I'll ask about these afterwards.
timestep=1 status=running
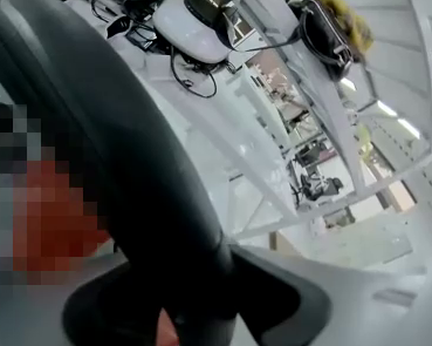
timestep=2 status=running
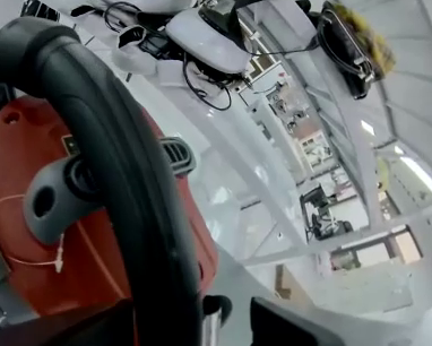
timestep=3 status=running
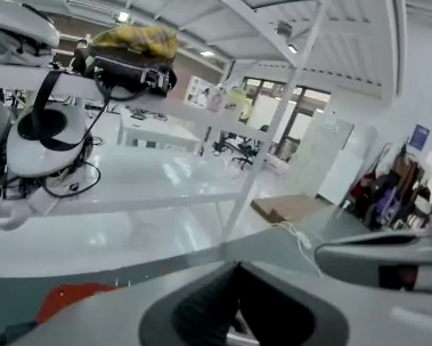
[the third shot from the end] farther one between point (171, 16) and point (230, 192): Point (230, 192).
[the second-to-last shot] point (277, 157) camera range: 1.14 m.
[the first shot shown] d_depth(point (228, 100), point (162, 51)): 0.45 m.
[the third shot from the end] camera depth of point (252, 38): 3.93 m.
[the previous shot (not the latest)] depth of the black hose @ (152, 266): 0.06 m.
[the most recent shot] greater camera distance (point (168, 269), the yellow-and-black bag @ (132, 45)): Point (168, 269).
